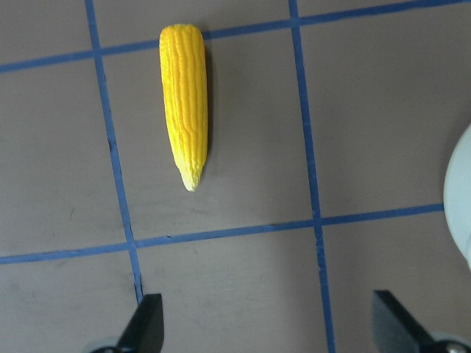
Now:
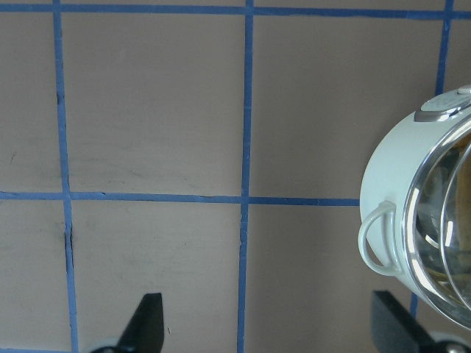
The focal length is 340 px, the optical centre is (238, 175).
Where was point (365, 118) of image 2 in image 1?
[435, 115]
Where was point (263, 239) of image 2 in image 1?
[343, 261]
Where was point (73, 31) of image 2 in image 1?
[117, 76]
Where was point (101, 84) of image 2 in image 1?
[153, 125]
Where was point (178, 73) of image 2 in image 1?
[230, 101]
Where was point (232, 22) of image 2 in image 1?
[279, 37]
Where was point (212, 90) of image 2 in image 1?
[267, 112]
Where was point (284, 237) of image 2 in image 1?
[365, 255]
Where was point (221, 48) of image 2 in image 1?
[271, 68]
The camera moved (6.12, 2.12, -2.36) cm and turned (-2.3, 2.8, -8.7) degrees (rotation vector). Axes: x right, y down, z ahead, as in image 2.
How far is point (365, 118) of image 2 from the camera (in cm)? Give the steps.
Match in image 1: (435, 115)
Lens distortion: small
With the camera's turn undone = (435, 115) rotated by (2.3, -2.8, 8.7) degrees = (422, 131)
Shift in x = 422 - 365 = 57 px
Pixels from centre = 422 - 238 = 184 px
Depth = (focal length * move right - pixels from centre * move ahead) / shift = (340 * 6.12 - 184 * (-2.36)) / 57 = (2080.8 - (-434.24)) / 57 = 2515.04 / 57 = 44.1 cm
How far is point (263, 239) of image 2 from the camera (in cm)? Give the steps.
Match in image 1: (343, 261)
Lens distortion: small
With the camera's turn undone = (343, 261) rotated by (2.3, -2.8, 8.7) degrees = (311, 259)
Shift in x = 311 - 263 = 48 px
Pixels from centre = 311 - 238 = 73 px
Depth = (focal length * move right - pixels from centre * move ahead) / shift = (340 * 6.12 - 73 * (-2.36)) / 48 = (2080.8 - (-172.28)) / 48 = 2253.08 / 48 = 46.9 cm
